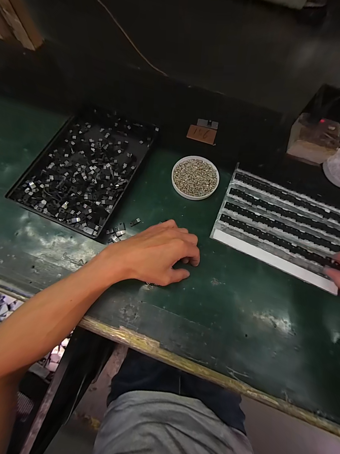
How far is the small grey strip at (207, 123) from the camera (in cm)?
43.8
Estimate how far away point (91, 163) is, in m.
0.360
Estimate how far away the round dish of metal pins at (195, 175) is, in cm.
37.9
